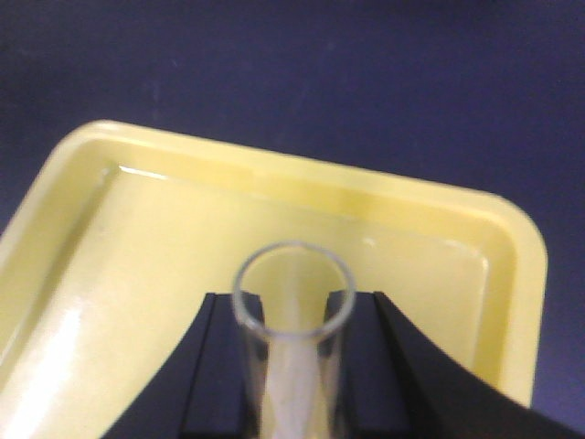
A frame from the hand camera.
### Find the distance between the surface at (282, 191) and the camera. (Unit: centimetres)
It's about 30.6 centimetres away.

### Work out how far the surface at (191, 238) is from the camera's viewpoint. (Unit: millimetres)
322 millimetres, roughly.

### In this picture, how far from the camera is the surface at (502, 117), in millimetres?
315 millimetres from the camera.

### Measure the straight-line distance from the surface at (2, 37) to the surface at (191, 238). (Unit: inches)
Roughly 13.3 inches in a straight line.

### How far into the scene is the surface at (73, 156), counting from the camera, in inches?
Somewhere near 13.3 inches.

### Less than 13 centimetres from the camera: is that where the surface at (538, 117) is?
Nope

